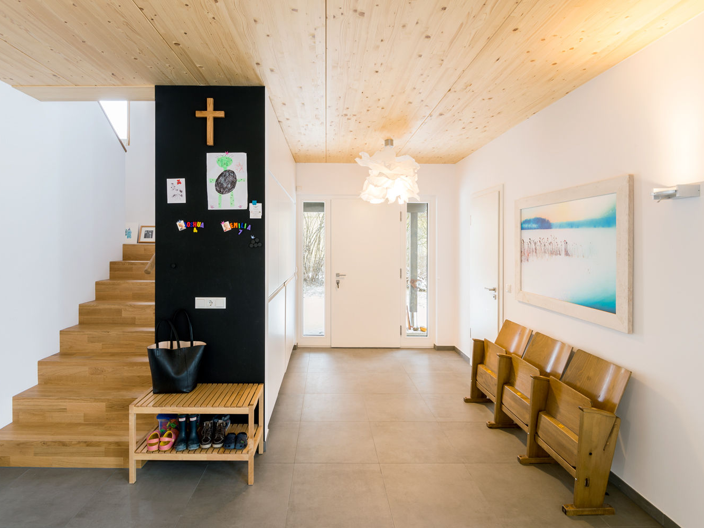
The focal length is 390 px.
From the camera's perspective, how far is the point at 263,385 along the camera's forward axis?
266 centimetres

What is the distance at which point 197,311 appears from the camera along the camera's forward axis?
8.64 feet

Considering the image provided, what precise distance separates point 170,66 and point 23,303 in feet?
6.44

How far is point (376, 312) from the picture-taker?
17.7 ft

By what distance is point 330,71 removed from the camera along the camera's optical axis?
2.43 m

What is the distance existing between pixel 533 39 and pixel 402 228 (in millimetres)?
3415

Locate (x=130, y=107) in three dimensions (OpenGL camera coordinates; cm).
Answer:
(-256, 181, -444)

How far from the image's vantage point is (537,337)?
3.14 m

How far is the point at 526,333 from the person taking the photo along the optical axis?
10.9ft

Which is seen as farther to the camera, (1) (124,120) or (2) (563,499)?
(1) (124,120)

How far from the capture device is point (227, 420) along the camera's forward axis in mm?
2507

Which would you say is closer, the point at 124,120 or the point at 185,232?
the point at 185,232

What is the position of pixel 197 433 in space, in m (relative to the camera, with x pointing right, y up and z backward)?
(-0.96, -1.05, -2.40)

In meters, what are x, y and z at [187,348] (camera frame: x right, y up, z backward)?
(-1.02, -0.53, -2.40)

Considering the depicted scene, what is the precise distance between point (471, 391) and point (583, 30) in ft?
9.32

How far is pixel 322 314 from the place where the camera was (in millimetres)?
5414

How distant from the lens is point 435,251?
212 inches

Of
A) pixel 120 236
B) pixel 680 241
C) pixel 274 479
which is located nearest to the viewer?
pixel 680 241

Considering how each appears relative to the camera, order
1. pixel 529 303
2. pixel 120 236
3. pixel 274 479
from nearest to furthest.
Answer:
pixel 274 479
pixel 529 303
pixel 120 236

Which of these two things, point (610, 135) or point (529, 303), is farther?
point (529, 303)

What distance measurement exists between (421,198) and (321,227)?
140 cm

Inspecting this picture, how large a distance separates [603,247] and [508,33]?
4.55 ft

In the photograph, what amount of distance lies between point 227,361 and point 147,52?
1.93 meters
